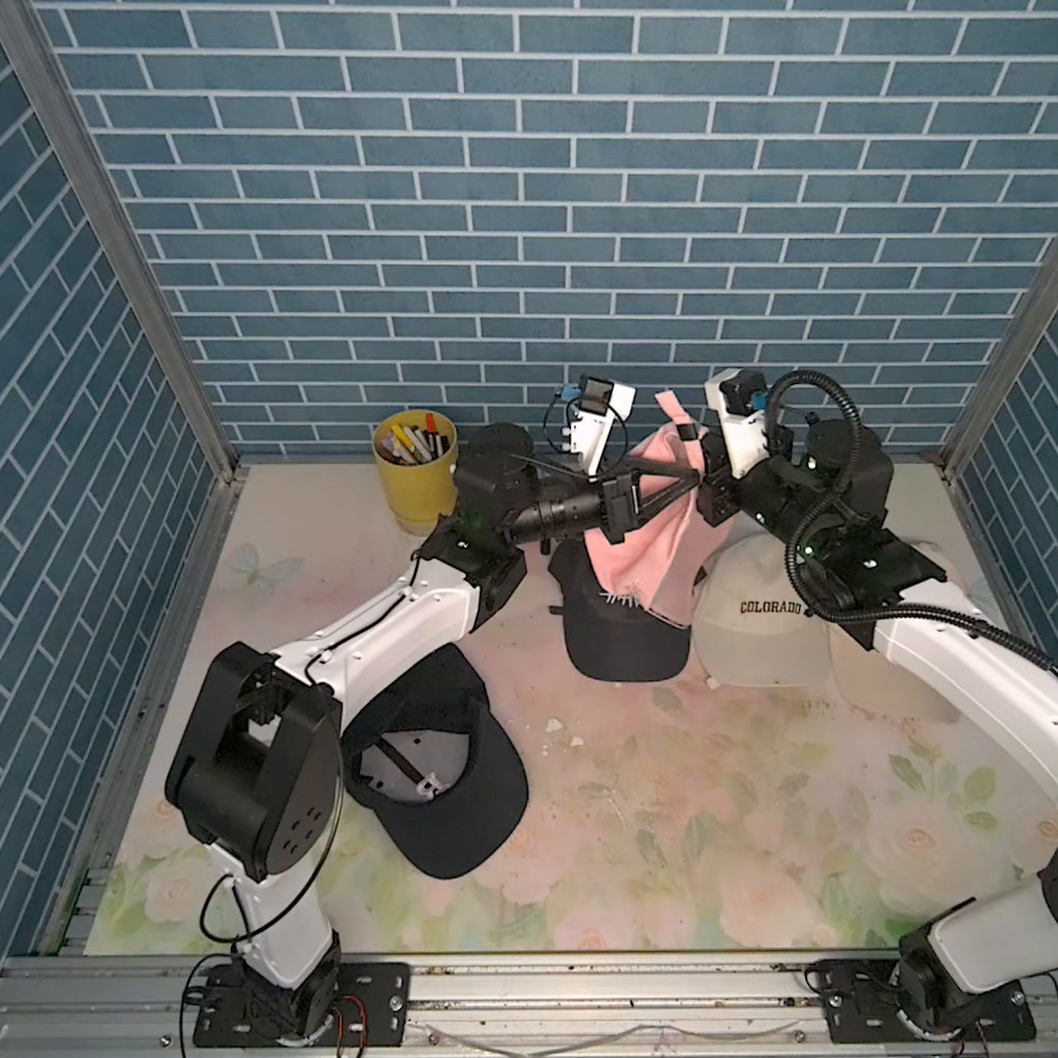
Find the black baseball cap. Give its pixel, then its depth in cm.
(428, 749), 91.6 cm
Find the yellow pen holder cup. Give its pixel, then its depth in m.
(413, 473), 1.048 m
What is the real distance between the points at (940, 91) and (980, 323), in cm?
34.4
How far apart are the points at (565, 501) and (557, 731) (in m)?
0.370
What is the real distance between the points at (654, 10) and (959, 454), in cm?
82.5
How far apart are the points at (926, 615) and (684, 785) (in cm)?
44.2
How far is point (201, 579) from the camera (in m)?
1.114
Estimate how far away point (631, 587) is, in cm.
80.9
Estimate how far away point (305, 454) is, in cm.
126.7
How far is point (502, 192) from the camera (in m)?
0.930
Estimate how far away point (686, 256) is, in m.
0.996
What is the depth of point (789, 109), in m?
0.857
